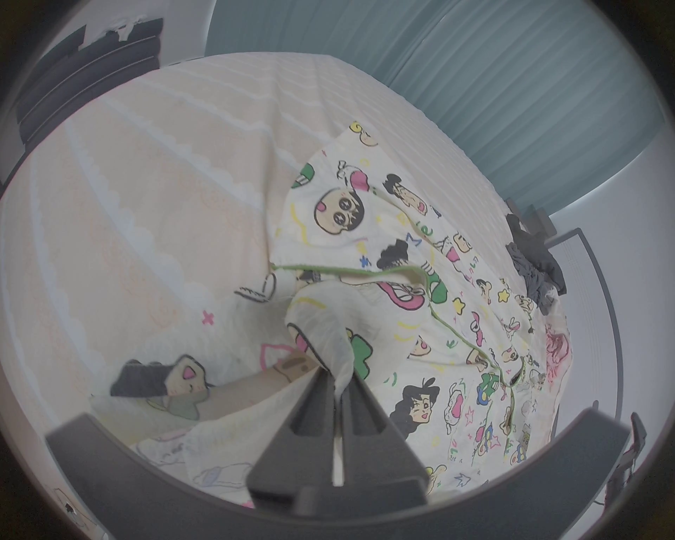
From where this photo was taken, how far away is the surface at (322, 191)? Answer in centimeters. 14.3 cm
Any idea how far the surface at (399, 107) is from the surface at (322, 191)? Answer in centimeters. 70.8 cm
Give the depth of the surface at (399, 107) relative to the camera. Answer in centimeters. 52.0 cm
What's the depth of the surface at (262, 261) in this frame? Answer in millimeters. 108 mm
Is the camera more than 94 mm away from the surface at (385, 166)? yes
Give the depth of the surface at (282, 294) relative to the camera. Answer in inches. 4.0 in
